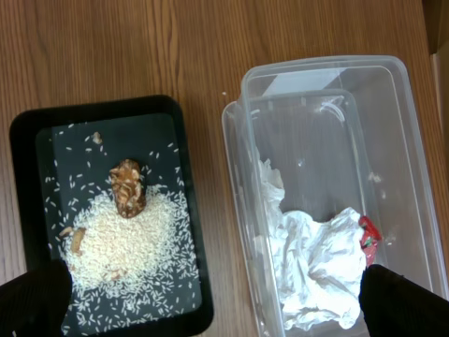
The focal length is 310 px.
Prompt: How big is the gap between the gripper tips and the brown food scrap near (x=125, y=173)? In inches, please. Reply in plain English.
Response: 11.1 in in a straight line.

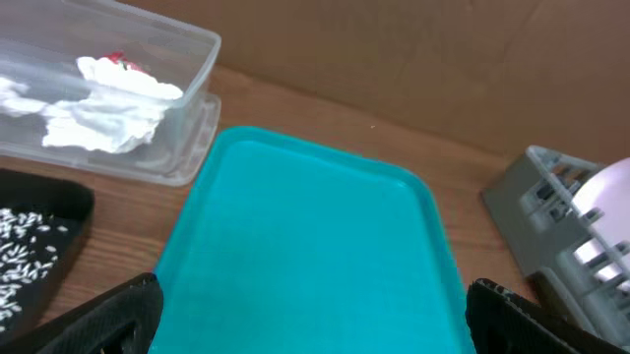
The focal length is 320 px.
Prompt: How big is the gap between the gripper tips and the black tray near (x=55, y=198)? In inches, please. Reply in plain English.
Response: 10.9 in in a straight line.

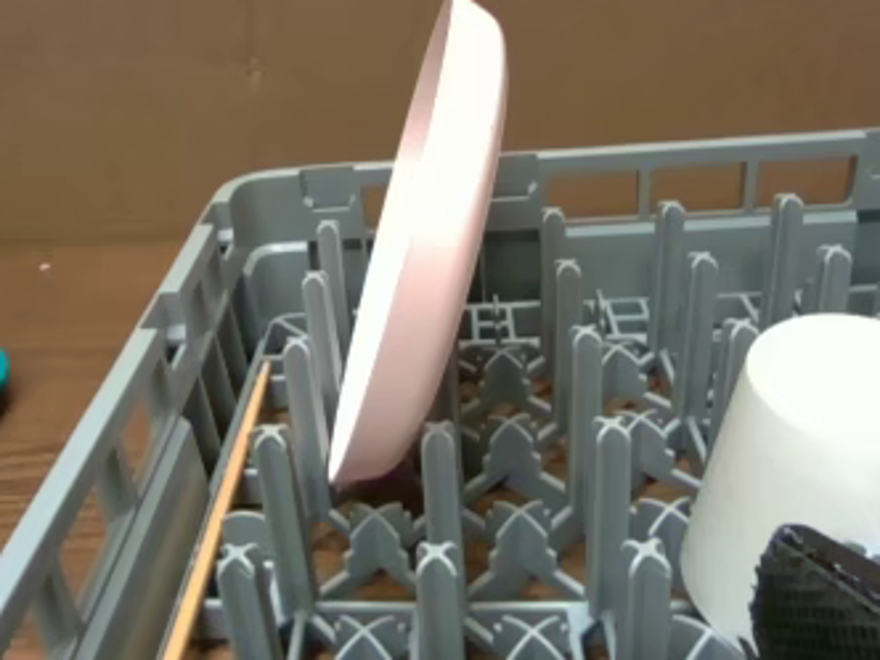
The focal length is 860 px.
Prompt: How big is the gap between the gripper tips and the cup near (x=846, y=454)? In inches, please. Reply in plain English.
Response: 6.7 in in a straight line.

